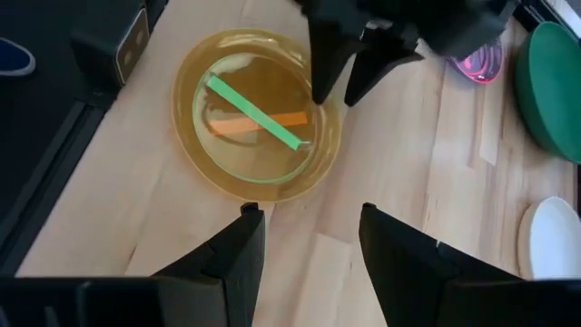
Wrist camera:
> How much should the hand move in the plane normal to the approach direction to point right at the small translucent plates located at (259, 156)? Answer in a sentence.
The alignment correction needed for the small translucent plates located at (259, 156) in the tool frame is 3.6 centimeters to the left and 2.9 centimeters down.
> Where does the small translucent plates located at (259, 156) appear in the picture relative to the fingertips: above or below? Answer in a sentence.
In the picture, the small translucent plates located at (259, 156) is above the fingertips.
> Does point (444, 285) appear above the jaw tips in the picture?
No.
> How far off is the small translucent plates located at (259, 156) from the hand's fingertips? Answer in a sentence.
The separation between the fingertips and the small translucent plates located at (259, 156) measures 16.1 centimeters.
